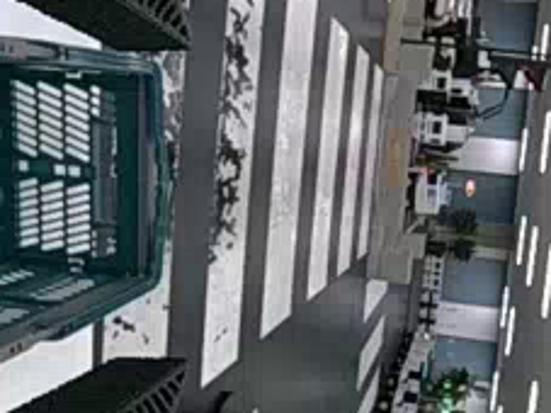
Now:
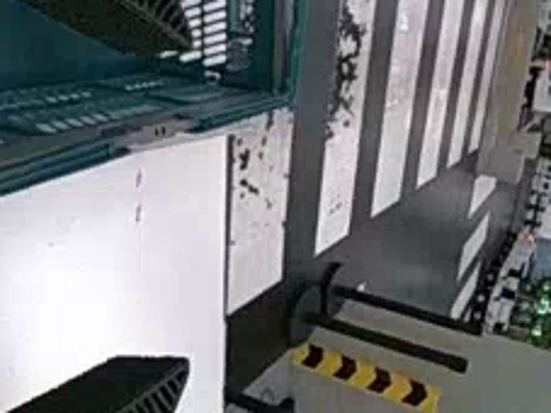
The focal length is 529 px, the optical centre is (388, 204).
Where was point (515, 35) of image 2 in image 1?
[392, 145]
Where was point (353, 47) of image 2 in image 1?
[233, 171]
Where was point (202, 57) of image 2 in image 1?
[65, 245]
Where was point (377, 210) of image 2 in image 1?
[267, 329]
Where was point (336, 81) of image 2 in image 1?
[217, 204]
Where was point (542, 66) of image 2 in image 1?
[420, 172]
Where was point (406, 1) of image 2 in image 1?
[284, 123]
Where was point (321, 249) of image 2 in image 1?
[208, 378]
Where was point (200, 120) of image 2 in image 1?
[61, 326]
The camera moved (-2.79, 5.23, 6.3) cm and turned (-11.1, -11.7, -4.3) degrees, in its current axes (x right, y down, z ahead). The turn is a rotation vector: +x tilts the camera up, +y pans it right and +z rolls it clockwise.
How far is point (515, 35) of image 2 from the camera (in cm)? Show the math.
Same point in image 1: (392, 145)
Lens distortion: small
Without the rotation = (392, 145) rotated by (11.1, 11.7, 4.3) degrees = (513, 39)
Shift in y = 39 - 35 = 4 px, too small to triangulate
Estimated depth ≈ 653.9 cm
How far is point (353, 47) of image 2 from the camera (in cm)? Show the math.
Same point in image 1: (233, 171)
Lens distortion: small
Without the rotation = (233, 171) rotated by (11.1, 11.7, 4.3) degrees = (349, 61)
Shift in y = 61 - 47 = 14 px
Pixels from centre = 61 - 204 = -143 px
Depth = (focal length × move down - pixels from centre × move ahead) / shift = (529 × 5.23 - (-143) × 6.3) / 14 = (2766.67 - (-900.9)) / 14 = 3667.57 / 14 = 262.0 cm
